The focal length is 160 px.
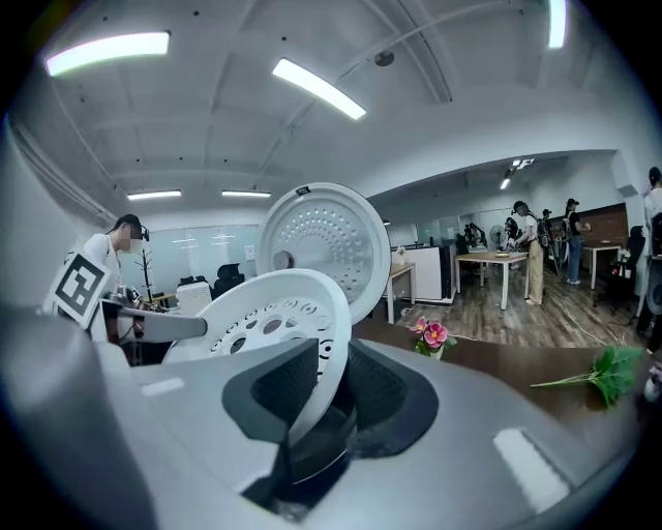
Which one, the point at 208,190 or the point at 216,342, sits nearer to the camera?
the point at 216,342

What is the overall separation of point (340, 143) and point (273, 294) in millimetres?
3990

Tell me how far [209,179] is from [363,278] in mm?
5243

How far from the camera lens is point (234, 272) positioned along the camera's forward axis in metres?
1.753

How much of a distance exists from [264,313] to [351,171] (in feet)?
11.812

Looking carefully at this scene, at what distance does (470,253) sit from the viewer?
9.469ft

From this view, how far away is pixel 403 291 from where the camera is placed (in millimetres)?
2608

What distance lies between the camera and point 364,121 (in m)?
2.425

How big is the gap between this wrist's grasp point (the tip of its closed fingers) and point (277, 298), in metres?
0.101

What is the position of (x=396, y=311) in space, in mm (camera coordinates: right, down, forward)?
(868, 667, 2034)

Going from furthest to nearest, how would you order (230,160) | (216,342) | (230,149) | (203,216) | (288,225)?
(203,216)
(230,160)
(230,149)
(288,225)
(216,342)

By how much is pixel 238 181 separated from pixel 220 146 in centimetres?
148.8

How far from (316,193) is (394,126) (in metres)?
3.285

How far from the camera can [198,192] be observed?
3672mm

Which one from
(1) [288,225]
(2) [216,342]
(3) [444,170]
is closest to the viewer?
(2) [216,342]

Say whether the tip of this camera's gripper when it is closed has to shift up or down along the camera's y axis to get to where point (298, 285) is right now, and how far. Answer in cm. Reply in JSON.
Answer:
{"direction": "up", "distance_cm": 2.8}

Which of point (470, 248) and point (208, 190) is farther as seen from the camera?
point (208, 190)

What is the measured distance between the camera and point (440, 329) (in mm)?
333

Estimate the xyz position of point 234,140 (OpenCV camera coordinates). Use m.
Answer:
(-2.077, -2.558, 2.440)

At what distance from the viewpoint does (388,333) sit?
22.90 inches

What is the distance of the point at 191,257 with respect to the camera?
141.25 inches

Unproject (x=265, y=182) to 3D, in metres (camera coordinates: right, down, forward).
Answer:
(-2.091, -2.445, 4.253)

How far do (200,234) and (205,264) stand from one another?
905 millimetres

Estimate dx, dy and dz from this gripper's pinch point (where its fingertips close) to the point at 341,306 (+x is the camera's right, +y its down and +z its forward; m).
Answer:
(0.013, -0.018, 0.016)

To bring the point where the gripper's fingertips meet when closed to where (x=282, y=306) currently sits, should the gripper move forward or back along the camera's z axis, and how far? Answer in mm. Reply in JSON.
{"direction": "forward", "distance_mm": 68}

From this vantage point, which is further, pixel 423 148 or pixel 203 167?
pixel 203 167

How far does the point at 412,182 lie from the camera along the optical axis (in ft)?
7.539
